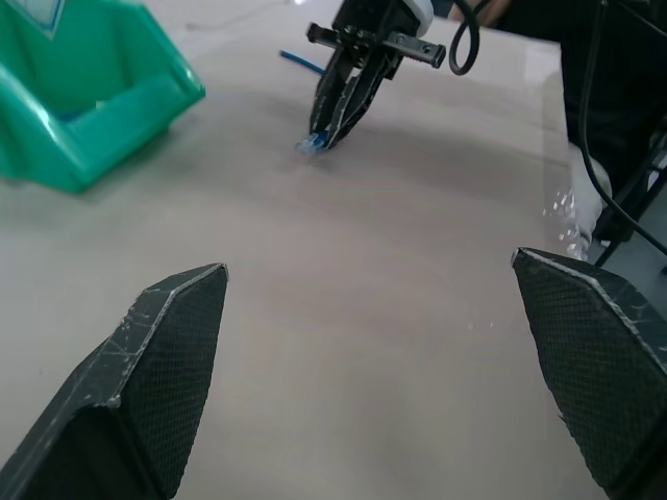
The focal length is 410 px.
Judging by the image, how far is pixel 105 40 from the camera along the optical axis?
282 millimetres

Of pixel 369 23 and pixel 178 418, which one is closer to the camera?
pixel 178 418

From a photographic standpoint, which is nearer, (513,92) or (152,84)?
(152,84)

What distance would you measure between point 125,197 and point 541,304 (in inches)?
9.06

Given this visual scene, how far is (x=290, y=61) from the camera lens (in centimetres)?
41.7

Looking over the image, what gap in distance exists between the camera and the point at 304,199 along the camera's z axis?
0.834ft

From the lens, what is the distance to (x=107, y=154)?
23.7 cm

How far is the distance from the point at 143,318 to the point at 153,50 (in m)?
0.27

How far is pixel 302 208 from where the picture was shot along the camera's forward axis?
247 mm

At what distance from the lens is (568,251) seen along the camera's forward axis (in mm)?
244

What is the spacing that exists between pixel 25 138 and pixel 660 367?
0.28 metres

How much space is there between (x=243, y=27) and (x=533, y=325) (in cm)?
50.7

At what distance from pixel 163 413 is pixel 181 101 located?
10.37 inches

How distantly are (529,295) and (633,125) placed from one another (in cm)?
95.9

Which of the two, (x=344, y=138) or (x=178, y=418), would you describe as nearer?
(x=178, y=418)

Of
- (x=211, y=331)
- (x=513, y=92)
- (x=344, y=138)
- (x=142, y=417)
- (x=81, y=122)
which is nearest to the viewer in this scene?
(x=142, y=417)

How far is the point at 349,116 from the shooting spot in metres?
0.28

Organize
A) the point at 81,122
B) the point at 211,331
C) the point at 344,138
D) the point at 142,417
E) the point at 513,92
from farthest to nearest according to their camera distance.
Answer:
1. the point at 513,92
2. the point at 344,138
3. the point at 81,122
4. the point at 211,331
5. the point at 142,417

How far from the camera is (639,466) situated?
2.40 inches

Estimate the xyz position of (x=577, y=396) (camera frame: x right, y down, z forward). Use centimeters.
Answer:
(4.4, 2.6, 7.4)

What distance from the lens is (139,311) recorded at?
6.9 cm

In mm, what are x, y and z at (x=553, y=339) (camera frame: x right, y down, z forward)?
(44, 18, 82)

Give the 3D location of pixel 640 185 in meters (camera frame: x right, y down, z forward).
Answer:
(0.648, -0.139, 0.857)
